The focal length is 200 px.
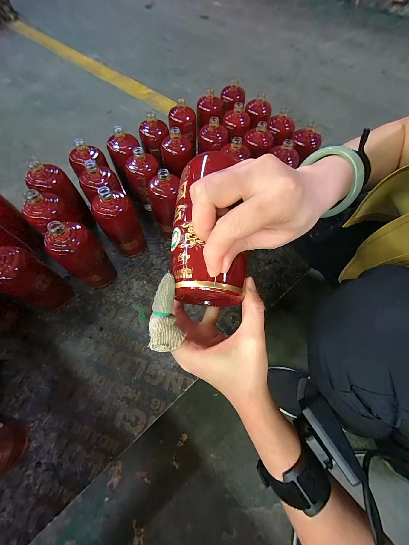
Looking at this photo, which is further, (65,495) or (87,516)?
(87,516)

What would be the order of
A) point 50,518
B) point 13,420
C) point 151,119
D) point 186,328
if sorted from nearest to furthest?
point 186,328 < point 50,518 < point 13,420 < point 151,119

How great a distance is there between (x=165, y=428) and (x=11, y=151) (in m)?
1.260

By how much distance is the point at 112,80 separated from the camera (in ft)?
3.759

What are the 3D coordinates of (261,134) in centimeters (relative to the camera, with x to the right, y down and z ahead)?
(15.0, -36.6, 52.4)

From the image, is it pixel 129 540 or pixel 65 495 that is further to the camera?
pixel 129 540

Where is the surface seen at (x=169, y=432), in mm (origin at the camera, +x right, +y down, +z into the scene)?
(-78, 359, 446)

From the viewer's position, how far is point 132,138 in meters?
0.511

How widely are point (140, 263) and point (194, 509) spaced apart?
21.02 inches

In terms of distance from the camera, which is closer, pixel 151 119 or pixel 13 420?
pixel 13 420

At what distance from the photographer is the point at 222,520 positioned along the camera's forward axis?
0.384m

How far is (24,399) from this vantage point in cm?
39.1

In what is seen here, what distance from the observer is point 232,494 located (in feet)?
1.315

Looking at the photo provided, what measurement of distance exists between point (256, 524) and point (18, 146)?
59.66 inches

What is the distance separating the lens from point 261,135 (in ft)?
1.726

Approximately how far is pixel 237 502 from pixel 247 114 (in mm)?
959

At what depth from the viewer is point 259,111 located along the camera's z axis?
612 millimetres

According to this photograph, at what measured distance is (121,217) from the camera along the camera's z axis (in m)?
0.425

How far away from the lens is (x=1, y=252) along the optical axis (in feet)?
1.130

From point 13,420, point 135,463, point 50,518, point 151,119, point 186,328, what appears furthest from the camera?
point 151,119

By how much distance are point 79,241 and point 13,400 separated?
0.338 meters

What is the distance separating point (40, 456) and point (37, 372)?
0.470 feet

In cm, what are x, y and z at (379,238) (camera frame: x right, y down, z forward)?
(20.2, -4.0, 22.9)
